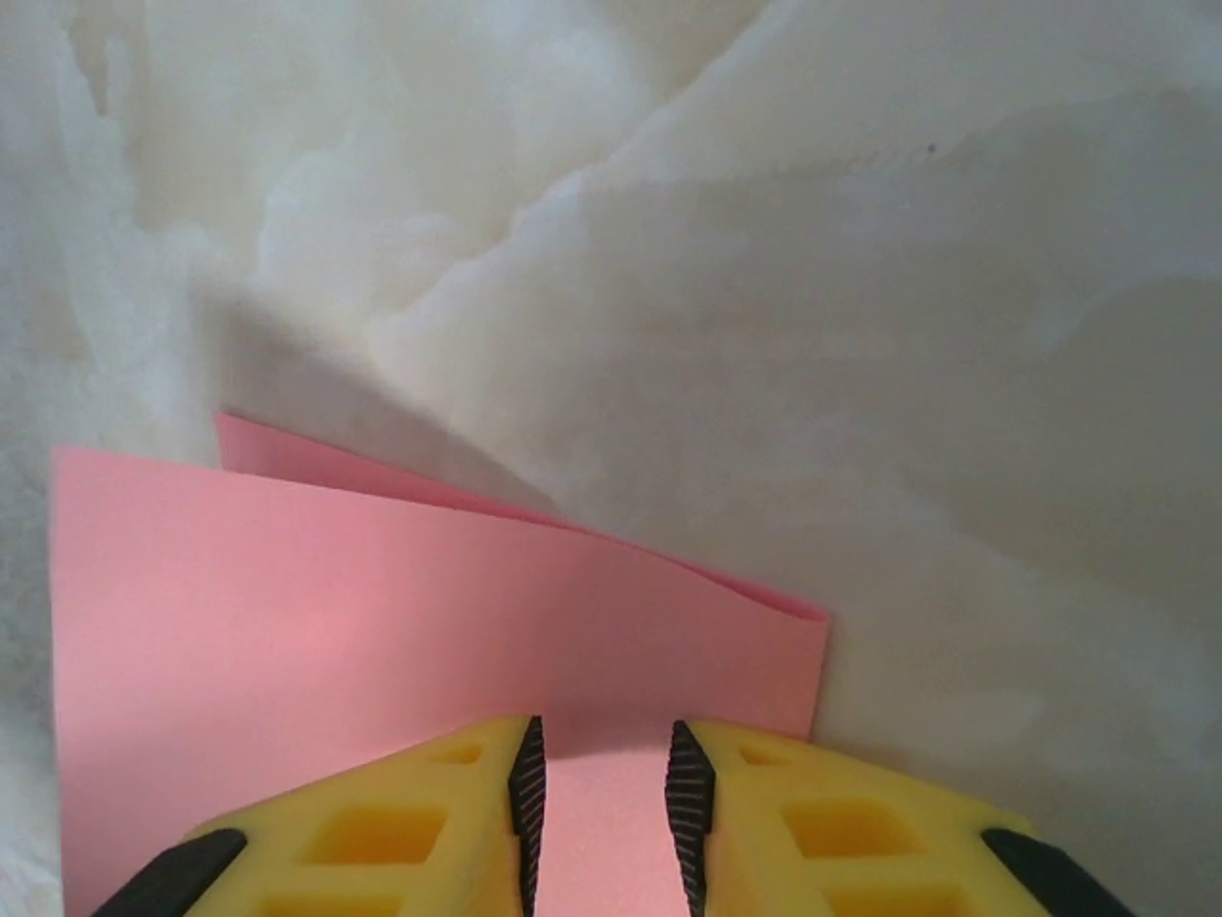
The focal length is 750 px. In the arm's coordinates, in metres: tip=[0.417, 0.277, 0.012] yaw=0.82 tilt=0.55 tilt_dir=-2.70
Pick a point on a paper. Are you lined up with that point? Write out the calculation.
Paper: pixel (264, 635)
Where the gripper would land: (618, 748)
Offset right in the picture ≈ -0.059 m
Offset up in the picture ≈ 0.003 m
Picture right, in the arm's axes = (cos(yaw), sin(yaw)) = (cos(0.82), sin(0.82)) = (0.682, 0.731)
Picture up, in the arm's axes = (-sin(yaw), cos(yaw)) = (-0.731, 0.682)
Move = offset right × picture right + offset up × picture up = -0.059 × (0.682, 0.731) + 0.003 × (-0.731, 0.682) = (-0.042, -0.041) m
Target = tip + move = (0.417, 0.277) + (-0.042, -0.041) = (0.375, 0.236) m
Distance to move = √((-0.042)² + (-0.041)²) = 0.059 m
Lined up (within 0.02 m)? 0.059 ≥ 0.02, so no
